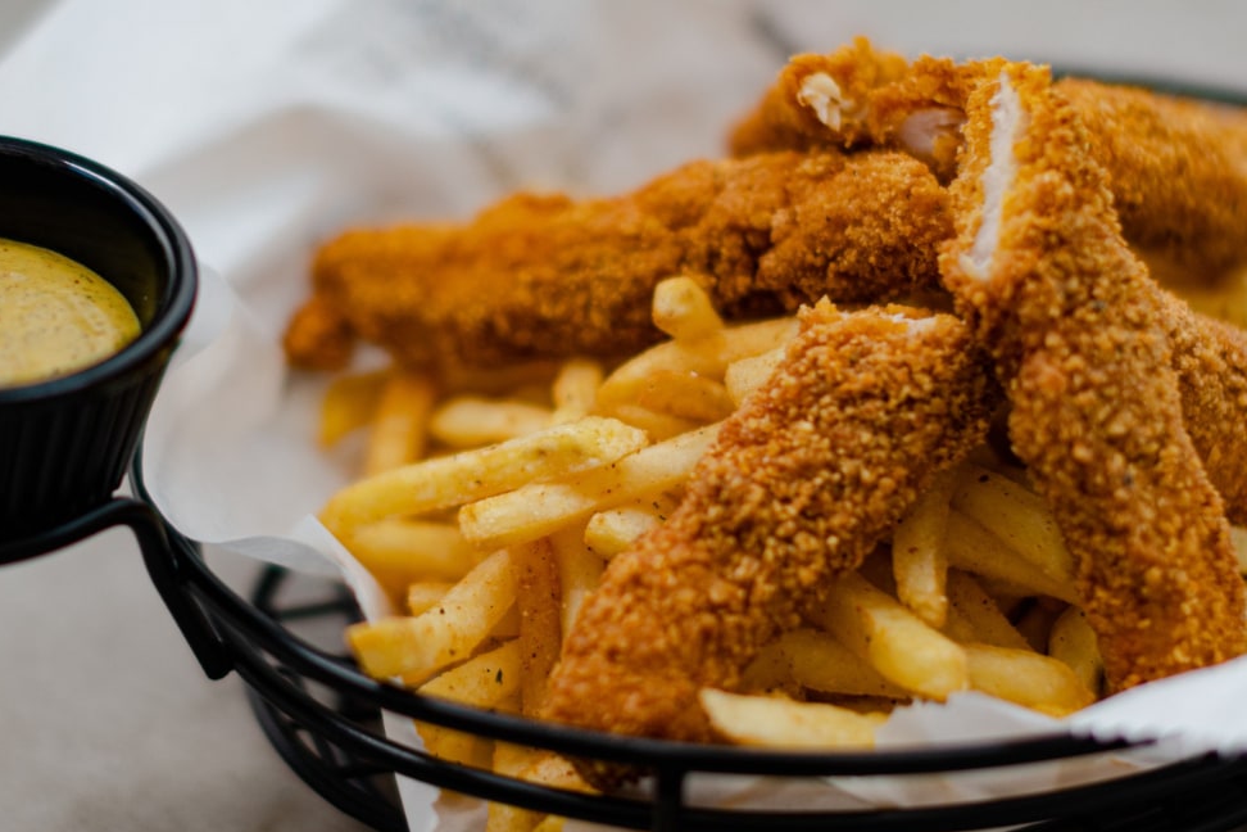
> how far away is the golden french fry at [479, 473] from the camera in this shot
In inches, please.
Its depth is about 12.3in.
> What's the distance to the spot at [1110, 528] from the camera position in inches?
11.2in.
> From the camera, how far is the spot at [635, 483] in inches?
Close to 12.0in.
> What distance is the spot at [208, 130] from the camera at in inches?
15.2in, roughly.
> How far from the camera would you say the spot at [975, 357] is in inches?
About 11.5in from the camera.
> From the golden french fry at [479, 473], how far is the spot at [208, 130] in inches?
About 4.2in, straight-line.
